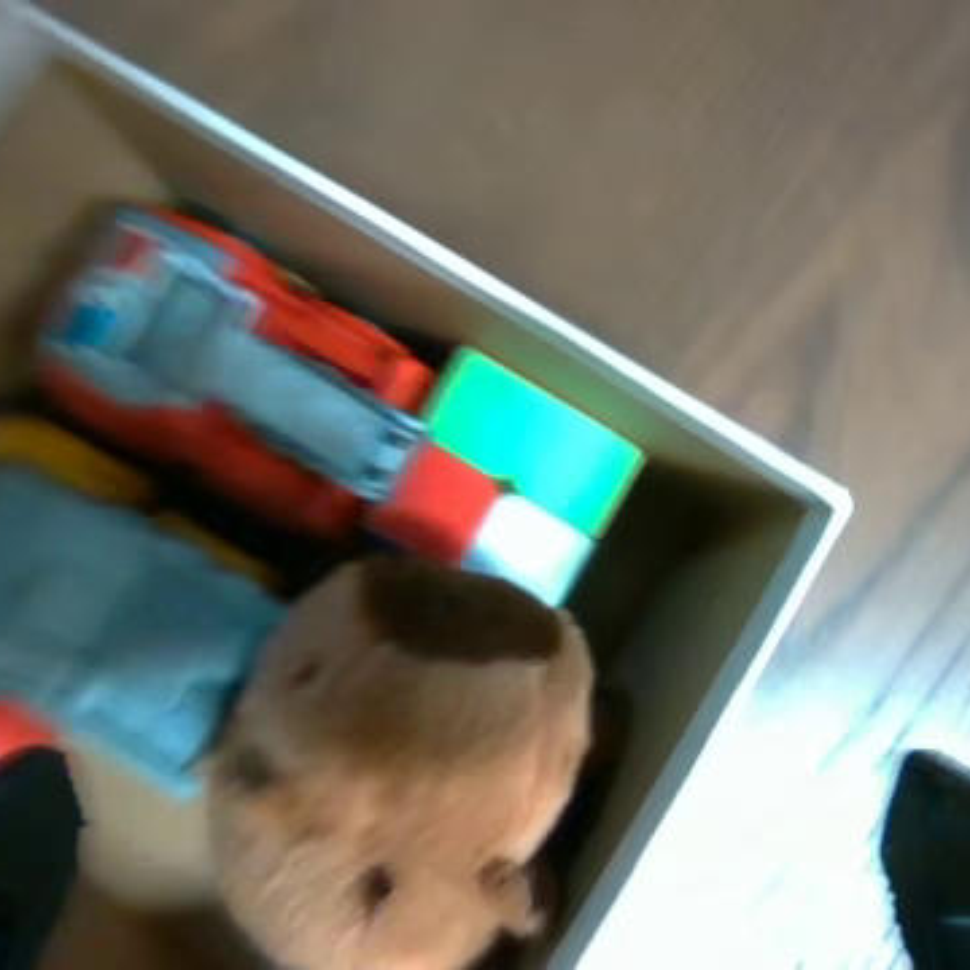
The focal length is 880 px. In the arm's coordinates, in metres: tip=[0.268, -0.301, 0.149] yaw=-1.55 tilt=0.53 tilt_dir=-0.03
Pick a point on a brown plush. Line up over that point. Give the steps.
Brown plush: at (402, 745)
Where the gripper would land: (452, 706)
Error right in the image ≈ -0.008 m
Error up in the image ≈ -0.007 m
Image right, in the arm's axes = (cos(yaw), sin(yaw)) = (cos(-1.55), sin(-1.55)) = (0.021, -1.000)
Image up, in the arm's axes = (-sin(yaw), cos(yaw)) = (1.000, 0.021)
Move = error right × image right + error up × image up = -0.008 × (0.021, -1.000) + (-0.007) × (1.000, 0.021) = (-0.007, 0.008) m
New position = tip + move = (0.268, -0.301) + (-0.007, 0.008) = (0.261, -0.293) m
Distance to move = √((-0.007)² + 0.008²) = 0.011 m
Lined up to begin with (within 0.02 m)? 0.011 < 0.02, so yes
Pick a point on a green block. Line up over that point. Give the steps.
Green block: at (505, 427)
Where the gripper would land: (452, 706)
Error right in the image ≈ 0.012 m
Error up in the image ≈ 0.055 m
Image right, in the arm's axes = (cos(yaw), sin(yaw)) = (cos(-1.55), sin(-1.55)) = (0.021, -1.000)
Image up, in the arm's axes = (-sin(yaw), cos(yaw)) = (1.000, 0.021)
Move = error right × image right + error up × image up = 0.012 × (0.021, -1.000) + 0.055 × (1.000, 0.021) = (0.055, -0.011) m
New position = tip + move = (0.268, -0.301) + (0.055, -0.011) = (0.323, -0.312) m
Distance to move = √(0.055² + (-0.011)²) = 0.056 m
Lined up to begin with (within 0.02 m)? 0.056 ≥ 0.02, so no
